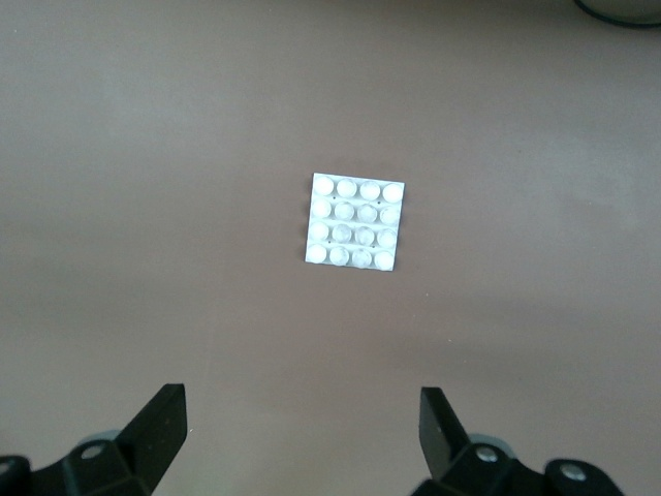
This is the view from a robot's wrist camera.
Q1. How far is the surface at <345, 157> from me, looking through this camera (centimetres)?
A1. 56.0cm.

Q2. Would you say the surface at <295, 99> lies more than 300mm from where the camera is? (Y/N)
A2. Y.

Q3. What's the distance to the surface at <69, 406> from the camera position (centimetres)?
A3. 61.4cm.

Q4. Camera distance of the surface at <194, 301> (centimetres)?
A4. 59.1cm.

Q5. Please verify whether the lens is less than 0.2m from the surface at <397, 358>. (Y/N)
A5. N.

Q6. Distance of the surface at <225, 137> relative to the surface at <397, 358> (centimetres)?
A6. 40.5cm.

